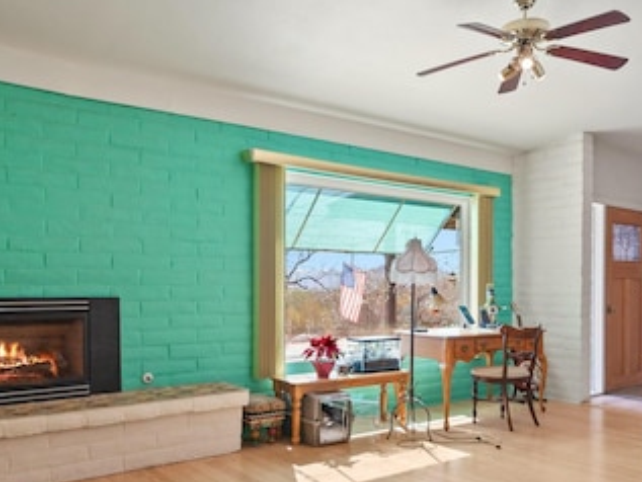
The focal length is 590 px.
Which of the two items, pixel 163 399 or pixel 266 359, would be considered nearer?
pixel 163 399

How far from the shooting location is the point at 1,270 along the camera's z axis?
3.90 meters

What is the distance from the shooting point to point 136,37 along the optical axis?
389 centimetres

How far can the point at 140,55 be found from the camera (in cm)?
416

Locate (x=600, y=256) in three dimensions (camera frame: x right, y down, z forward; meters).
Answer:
(3.36, 0.20, 6.93)

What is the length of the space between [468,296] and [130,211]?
378 cm

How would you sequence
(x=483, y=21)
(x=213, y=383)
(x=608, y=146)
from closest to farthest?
(x=483, y=21) → (x=213, y=383) → (x=608, y=146)

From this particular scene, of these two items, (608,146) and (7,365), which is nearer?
(7,365)

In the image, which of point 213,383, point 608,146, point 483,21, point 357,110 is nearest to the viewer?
point 483,21

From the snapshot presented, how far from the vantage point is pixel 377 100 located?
5141 mm

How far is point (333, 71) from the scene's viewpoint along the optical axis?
14.8 feet

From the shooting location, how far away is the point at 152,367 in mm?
4411

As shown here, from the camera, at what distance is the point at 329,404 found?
458 centimetres

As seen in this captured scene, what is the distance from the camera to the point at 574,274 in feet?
20.4

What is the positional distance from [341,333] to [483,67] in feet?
8.84

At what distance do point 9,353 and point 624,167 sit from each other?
676cm

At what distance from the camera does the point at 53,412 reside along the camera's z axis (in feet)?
11.9

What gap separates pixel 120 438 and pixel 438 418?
9.77 ft

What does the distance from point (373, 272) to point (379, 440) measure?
177 cm

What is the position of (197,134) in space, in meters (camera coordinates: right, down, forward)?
(-0.97, -0.83, 4.75)

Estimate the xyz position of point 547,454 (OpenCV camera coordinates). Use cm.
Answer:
(168, 159, 418)

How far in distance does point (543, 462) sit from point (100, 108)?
4.05 m

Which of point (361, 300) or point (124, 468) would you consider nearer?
point (124, 468)
